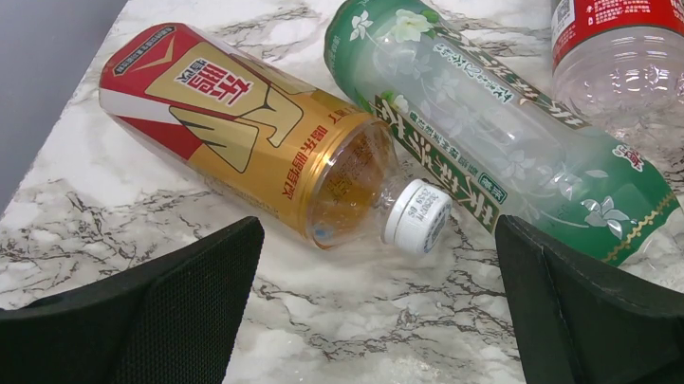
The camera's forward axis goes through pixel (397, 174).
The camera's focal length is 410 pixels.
Query: Can you work out the 3D position of the green label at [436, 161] relative to the camera? Please use x right, y down, z forward and give the numbers in cm.
Result: (1.7, -0.6, 18.2)
Query: Assuming camera axes x right, y down, z forward, what's the position vector of the yellow bottle with respect to the gripper fingertips, in cm?
Result: (-4.7, -3.5, 2.0)
